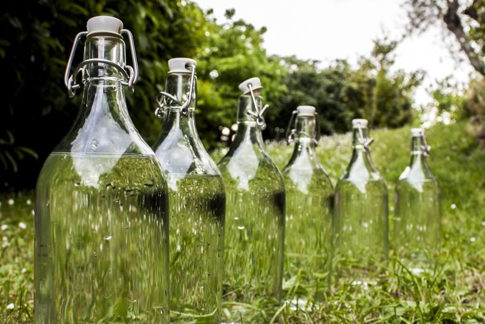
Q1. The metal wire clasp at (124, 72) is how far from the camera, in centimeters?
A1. 49.0 centimeters

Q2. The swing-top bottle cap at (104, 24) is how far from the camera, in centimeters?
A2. 48.4 centimeters

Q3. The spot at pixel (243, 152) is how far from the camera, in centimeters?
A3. 65.8 centimeters

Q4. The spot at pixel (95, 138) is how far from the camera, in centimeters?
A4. 48.3 centimeters

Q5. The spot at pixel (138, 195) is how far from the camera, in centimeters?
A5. 48.5 centimeters

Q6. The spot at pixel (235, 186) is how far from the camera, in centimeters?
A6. 64.4 centimeters

